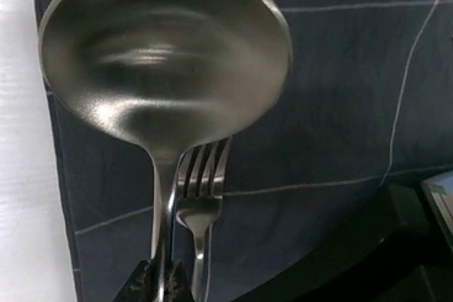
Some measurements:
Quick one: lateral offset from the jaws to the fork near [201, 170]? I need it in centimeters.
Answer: right 1.6 centimeters
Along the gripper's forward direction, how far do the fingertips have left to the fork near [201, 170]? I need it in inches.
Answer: approx. 3.3 inches
